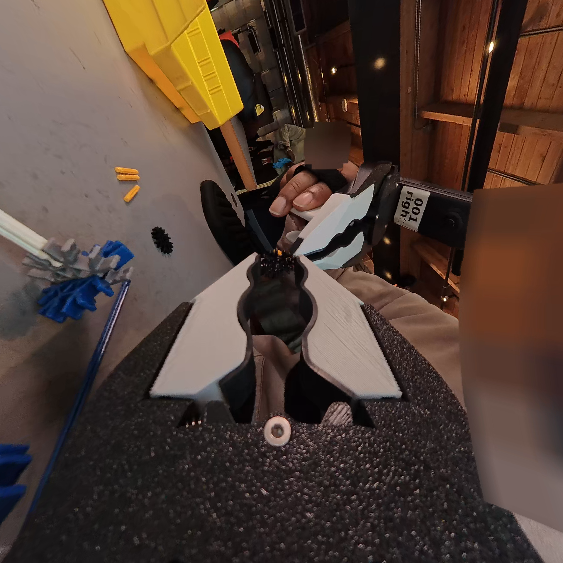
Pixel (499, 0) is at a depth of 204 centimeters.
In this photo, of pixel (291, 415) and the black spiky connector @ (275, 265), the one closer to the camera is the black spiky connector @ (275, 265).
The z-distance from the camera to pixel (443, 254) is 440 centimeters.
